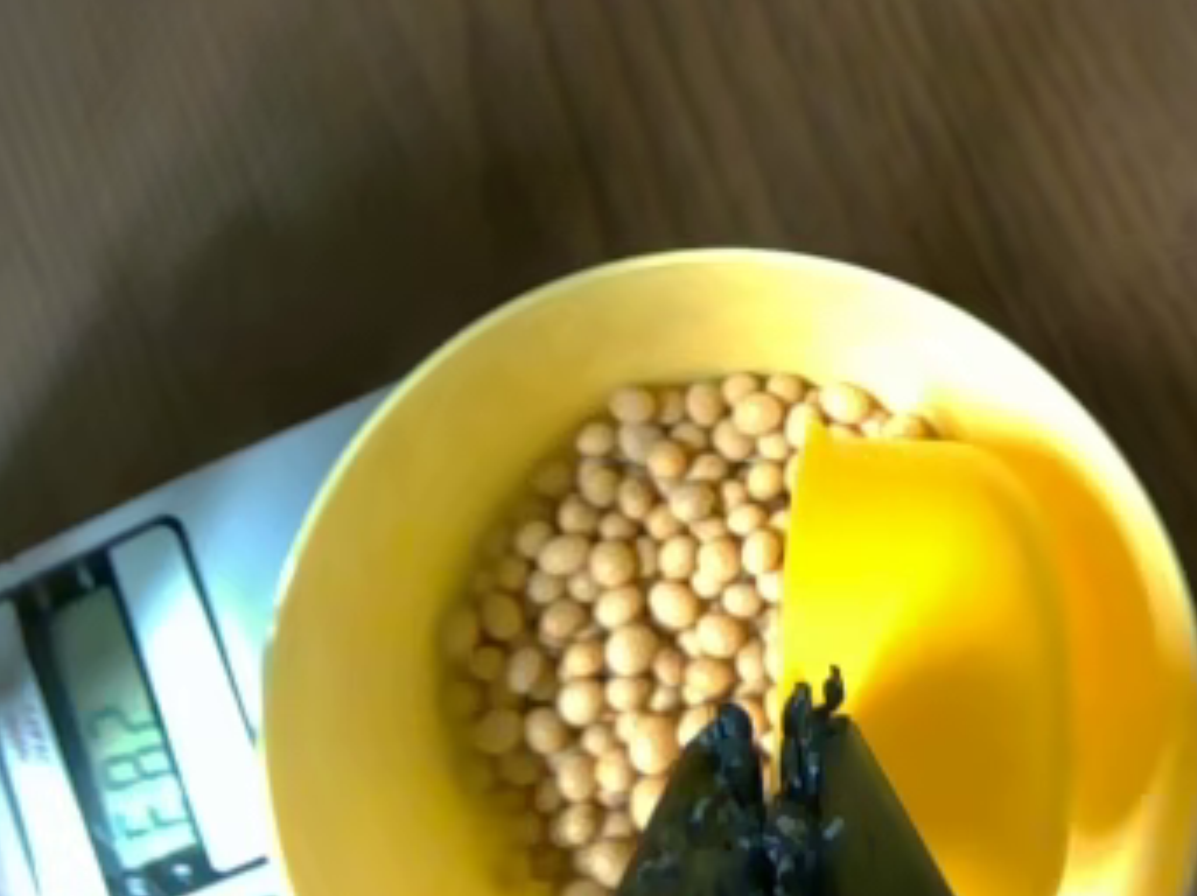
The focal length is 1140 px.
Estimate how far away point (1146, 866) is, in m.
0.142
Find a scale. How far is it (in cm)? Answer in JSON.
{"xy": [106, 628], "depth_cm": 22.0}
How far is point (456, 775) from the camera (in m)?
0.181
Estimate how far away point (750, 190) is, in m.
0.239
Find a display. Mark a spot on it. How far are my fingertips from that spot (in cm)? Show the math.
Where the fingertips would meet: at (736, 827), depth ≈ 9.5 cm
Display: at (145, 834), depth ≈ 21.6 cm
Forward = object depth - fingertip depth = 21.6 - 9.5 = 12.1 cm
Right of the fingertips ≈ -11.3 cm
Down from the fingertips ≈ 4.6 cm
Straight-line distance = sqrt(forward^2 + right^2 + down^2) = sqrt(12.1^2 + (-11.3)^2 + 4.6^2) = 17.2 cm
